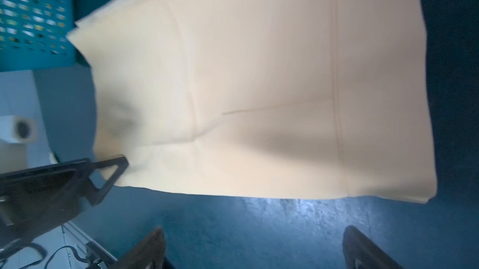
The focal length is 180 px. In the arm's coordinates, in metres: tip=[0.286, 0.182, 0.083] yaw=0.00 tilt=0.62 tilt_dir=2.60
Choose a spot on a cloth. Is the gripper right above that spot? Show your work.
Cloth: at (260, 83)
Spot straight below the gripper: (294, 184)
Offset right in the picture ≈ -0.029 m
Offset up in the picture ≈ 0.082 m
Picture right, in the arm's axes = (cos(yaw), sin(yaw)) = (cos(0.00), sin(0.00)) = (1.000, 0.000)
Picture up, in the arm's axes = (-sin(yaw), cos(yaw)) = (0.000, 1.000)
Move = offset right · picture right + offset up · picture up = -0.029 · (1.000, 0.000) + 0.082 · (0.000, 1.000) = (-0.029, 0.082) m
Goal = tip + move = (0.286, 0.182) + (-0.029, 0.082) = (0.257, 0.264) m
Distance to move = √((-0.029)² + 0.082²) = 0.087 m
Lined up (within 0.02 m)? 0.087 ≥ 0.02, so no
